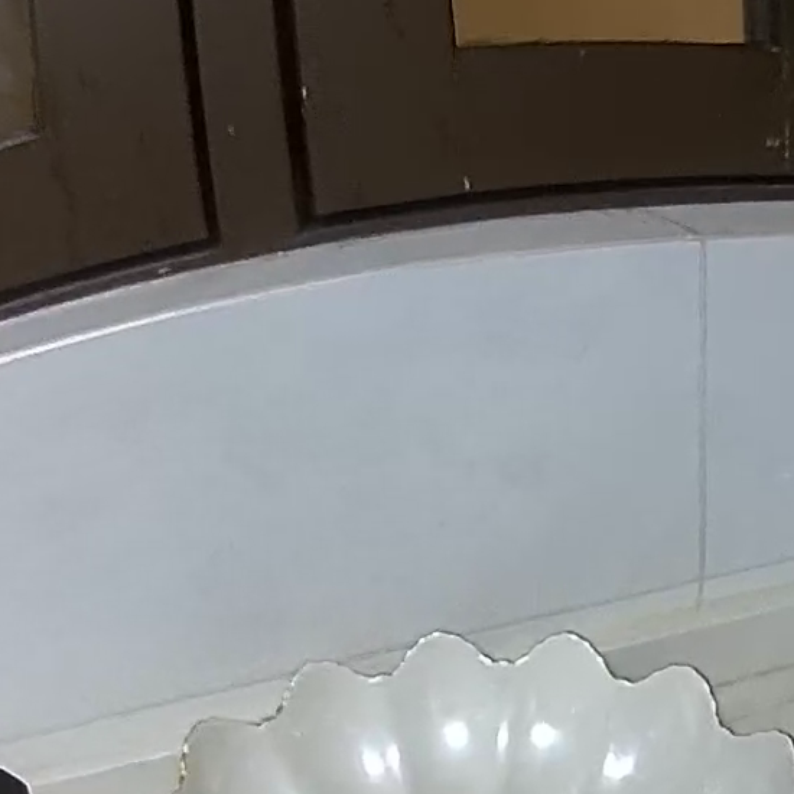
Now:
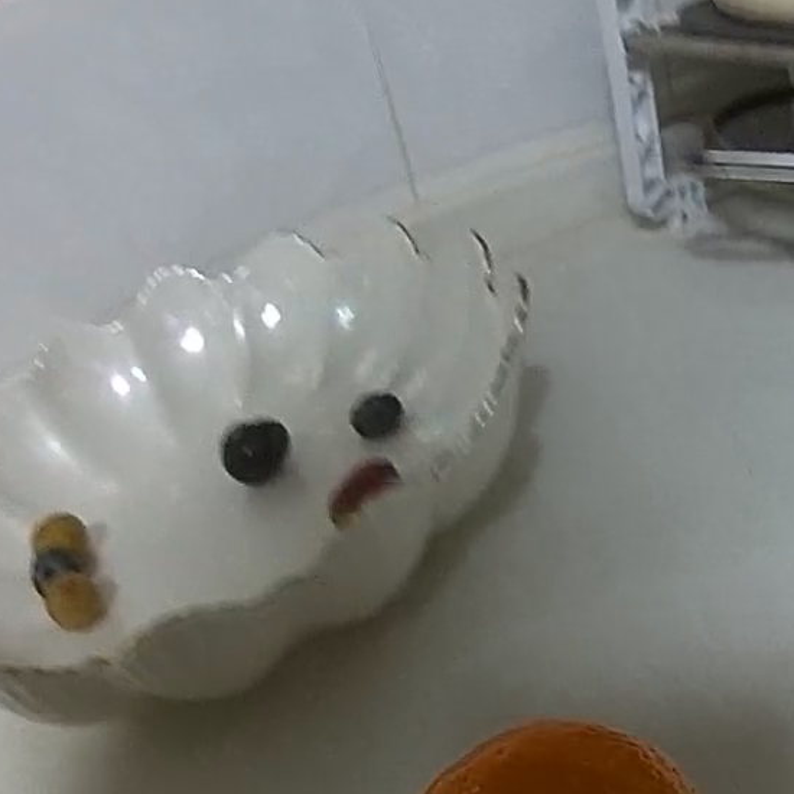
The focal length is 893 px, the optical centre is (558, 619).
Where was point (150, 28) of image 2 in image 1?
[476, 364]
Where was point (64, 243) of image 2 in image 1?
[334, 573]
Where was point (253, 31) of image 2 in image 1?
[583, 392]
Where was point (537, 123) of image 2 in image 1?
out of view
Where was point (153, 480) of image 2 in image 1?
out of view
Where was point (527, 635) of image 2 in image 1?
out of view
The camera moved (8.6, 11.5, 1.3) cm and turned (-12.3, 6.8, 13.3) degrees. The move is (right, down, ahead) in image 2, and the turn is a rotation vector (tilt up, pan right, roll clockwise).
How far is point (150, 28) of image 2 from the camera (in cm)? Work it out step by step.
Same point in image 1: (476, 364)
Lens distortion: too large to triangulate
Estimated depth ~ 33.1 cm
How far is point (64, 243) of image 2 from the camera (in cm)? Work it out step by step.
Same point in image 1: (334, 573)
Lens distortion: too large to triangulate
Estimated depth ~ 37.3 cm
